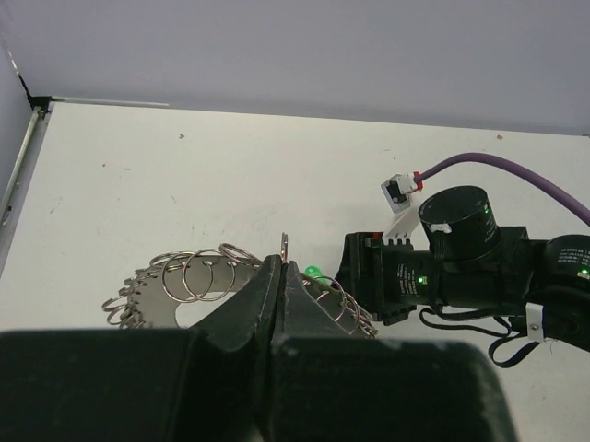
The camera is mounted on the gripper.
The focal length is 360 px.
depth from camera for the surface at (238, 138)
Estimated at 24.3 in.
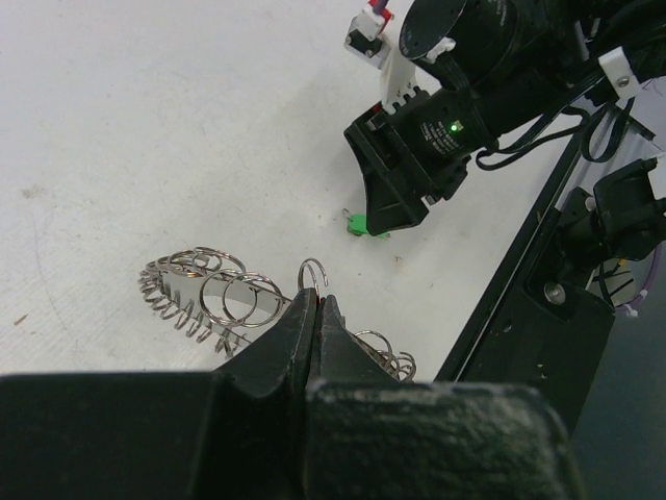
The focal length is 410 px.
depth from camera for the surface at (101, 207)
Estimated at 16.4 in.
